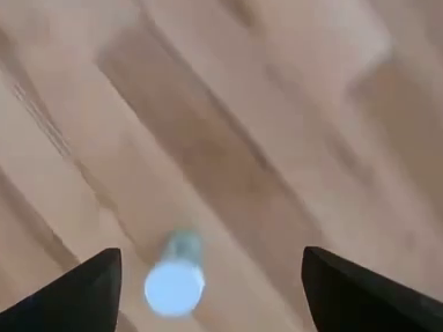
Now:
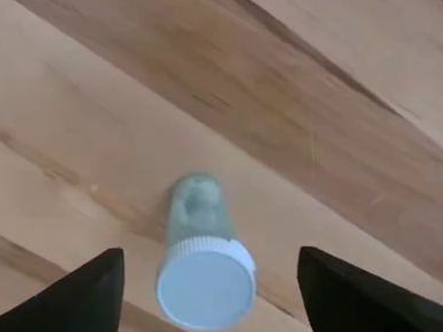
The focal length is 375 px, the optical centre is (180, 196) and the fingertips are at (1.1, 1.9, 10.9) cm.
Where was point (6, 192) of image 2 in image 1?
[67, 201]
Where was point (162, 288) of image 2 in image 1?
[147, 287]
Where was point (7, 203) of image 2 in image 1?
[64, 207]
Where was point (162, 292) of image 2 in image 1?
[147, 289]
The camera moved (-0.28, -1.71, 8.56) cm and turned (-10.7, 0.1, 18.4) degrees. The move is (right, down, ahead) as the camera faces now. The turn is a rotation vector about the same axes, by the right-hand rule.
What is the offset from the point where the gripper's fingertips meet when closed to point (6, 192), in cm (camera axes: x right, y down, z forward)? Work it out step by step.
In image 1: (67, 201)
Lens distortion: small
Without the rotation = (67, 201) rotated by (10.7, -0.1, -18.4) degrees = (62, 168)
Parallax in x = 62 − 6 = 56 px
Pixels from centre = 62 − 180 = -118 px
Depth = (focal length × move right − pixels from centre × move ahead) / parallax = (375 × (-0.28) − (-118) × 8.56) / 56 = (-105 − (-1010.08)) / 56 = 905.08 / 56 = 16.2 cm
Right of the camera = (x − centre x) × depth / focal length = (6 − 180) × 16.2 / 375 = -7.5 cm
Down from the camera = (y − centre y) × depth / focal length = (192 − 196) × 16.2 / 375 = -0.2 cm
From the fingertips = (right, down, depth) − fingertips = (-7.5, -0.2, 16.2) − (1.1, 1.9, 10.9) = (-8.6, -2.1, 5.3) cm
Would the fingertips close on that exact spot? no
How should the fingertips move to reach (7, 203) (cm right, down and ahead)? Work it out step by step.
In image 1: (64, 207)
Lens distortion: small
Without the rotation = (64, 207) rotated by (10.7, -0.1, -18.4) degrees = (61, 174)
Parallax in x = 61 − 7 = 54 px
Pixels from centre = 61 − 180 = -119 px
Depth = (focal length × move right − pixels from centre × move ahead) / parallax = (375 × (-0.28) − (-119) × 8.56) / 54 = (-105 − (-1018.64)) / 54 = 913.64 / 54 = 16.9 cm
Right of the camera = (x − centre x) × depth / focal length = (7 − 180) × 16.9 / 375 = -7.8 cm
Down from the camera = (y − centre y) × depth / focal length = (203 − 196) × 16.9 / 375 = 0.3 cm
From the fingertips = (right, down, depth) − fingertips = (-7.8, 0.3, 16.9) − (1.1, 1.9, 10.9) = (-8.9, -1.6, 6.0) cm
Would the fingertips close on that exact spot? no
